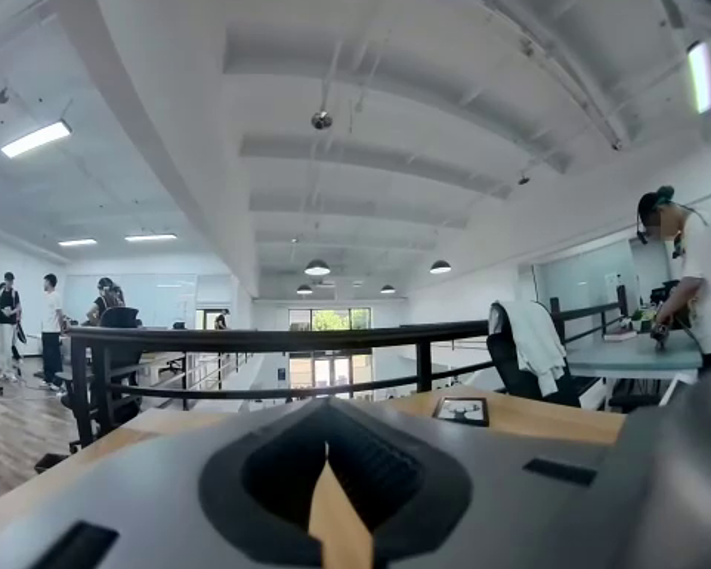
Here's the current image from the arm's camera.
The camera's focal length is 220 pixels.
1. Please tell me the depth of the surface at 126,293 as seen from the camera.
About 3.52m.
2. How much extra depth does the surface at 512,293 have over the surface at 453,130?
2.04m.
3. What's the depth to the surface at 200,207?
1.78m from the camera.
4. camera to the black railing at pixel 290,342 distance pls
I'd say 0.79m.
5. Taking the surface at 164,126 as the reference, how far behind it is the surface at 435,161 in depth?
Estimated 2.73m.
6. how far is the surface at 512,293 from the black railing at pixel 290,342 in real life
My estimate is 5.78m.
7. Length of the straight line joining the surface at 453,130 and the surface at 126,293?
My estimate is 7.19m.
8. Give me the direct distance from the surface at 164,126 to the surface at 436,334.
approx 1.98m
